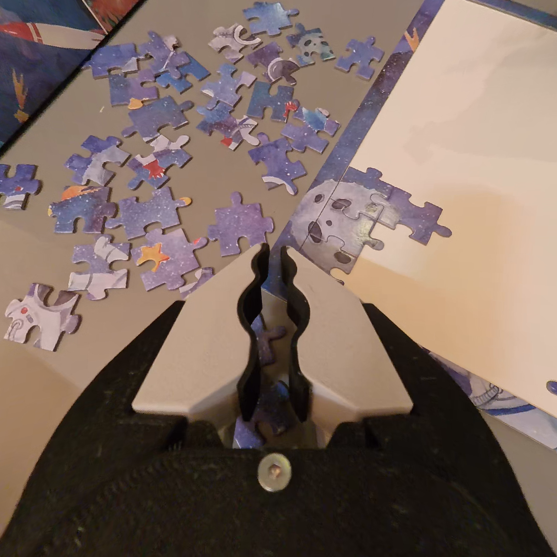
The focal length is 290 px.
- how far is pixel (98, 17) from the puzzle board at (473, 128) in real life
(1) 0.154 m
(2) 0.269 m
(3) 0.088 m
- (2) 0.269 m
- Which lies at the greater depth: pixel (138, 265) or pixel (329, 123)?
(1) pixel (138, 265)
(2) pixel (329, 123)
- (2) pixel (329, 123)
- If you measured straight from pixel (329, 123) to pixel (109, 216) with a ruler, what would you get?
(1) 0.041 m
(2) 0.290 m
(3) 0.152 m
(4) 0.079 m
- (3) 0.152 m
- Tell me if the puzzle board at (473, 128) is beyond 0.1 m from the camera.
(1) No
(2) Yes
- (2) Yes
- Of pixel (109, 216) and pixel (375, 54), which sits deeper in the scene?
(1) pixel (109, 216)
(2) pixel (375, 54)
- (2) pixel (375, 54)
